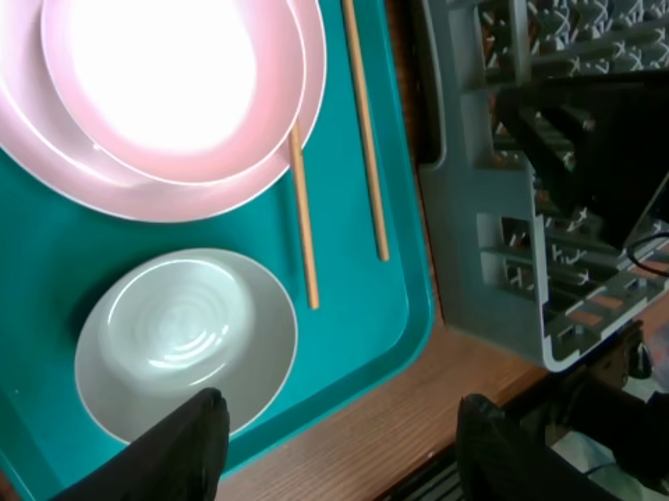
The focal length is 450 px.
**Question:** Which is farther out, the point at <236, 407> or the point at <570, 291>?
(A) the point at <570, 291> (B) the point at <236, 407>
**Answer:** (A)

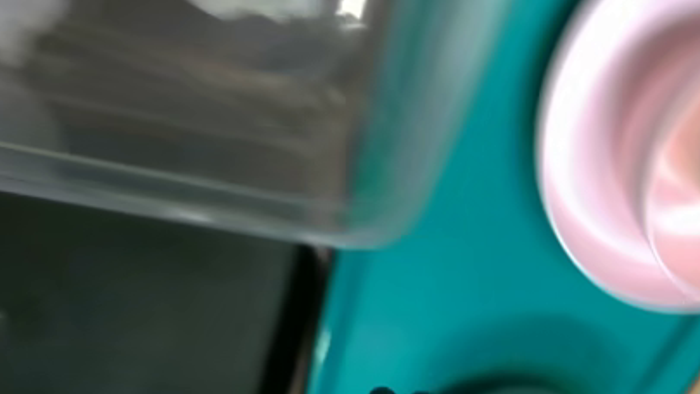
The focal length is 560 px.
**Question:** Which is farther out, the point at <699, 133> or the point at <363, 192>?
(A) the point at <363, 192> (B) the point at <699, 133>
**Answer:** (A)

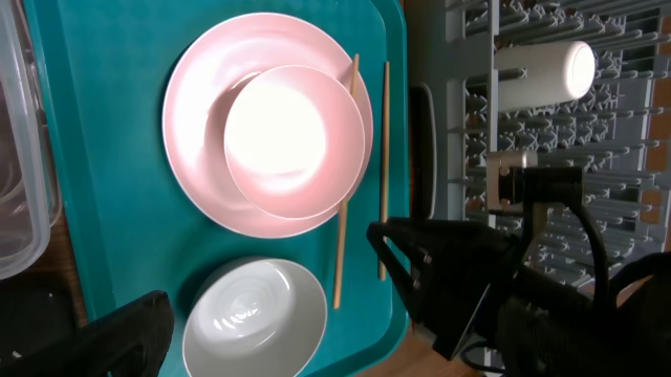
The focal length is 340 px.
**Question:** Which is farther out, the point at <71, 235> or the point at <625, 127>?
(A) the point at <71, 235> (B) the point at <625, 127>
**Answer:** (B)

